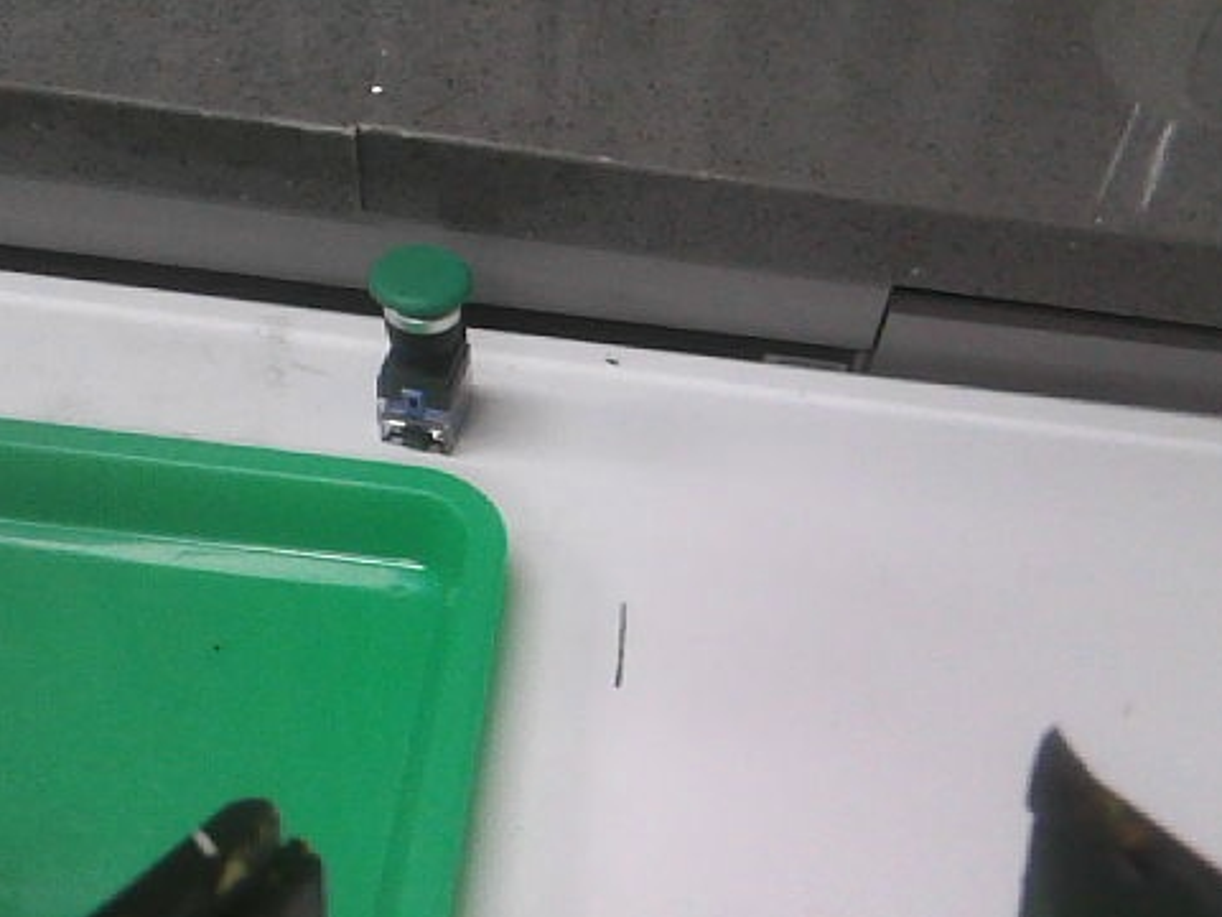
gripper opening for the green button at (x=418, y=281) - 37 millimeters
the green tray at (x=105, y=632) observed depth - 433 millimeters
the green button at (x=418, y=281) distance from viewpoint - 467 millimeters
